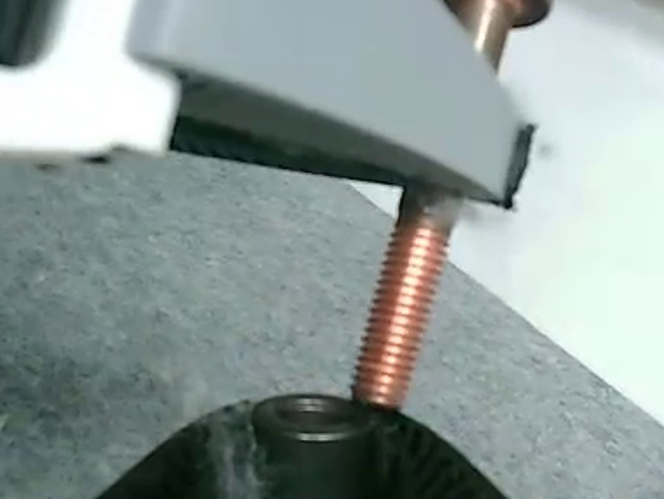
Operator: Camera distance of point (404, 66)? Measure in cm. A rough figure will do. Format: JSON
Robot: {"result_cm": 10}
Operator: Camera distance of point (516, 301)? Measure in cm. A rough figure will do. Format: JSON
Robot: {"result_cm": 56}
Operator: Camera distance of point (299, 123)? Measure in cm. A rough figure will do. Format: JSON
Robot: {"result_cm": 9}
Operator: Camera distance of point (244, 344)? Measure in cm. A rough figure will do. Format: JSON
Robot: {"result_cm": 39}
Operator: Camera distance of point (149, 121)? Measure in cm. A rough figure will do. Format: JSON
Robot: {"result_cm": 8}
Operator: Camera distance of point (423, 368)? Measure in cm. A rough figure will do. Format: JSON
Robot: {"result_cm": 43}
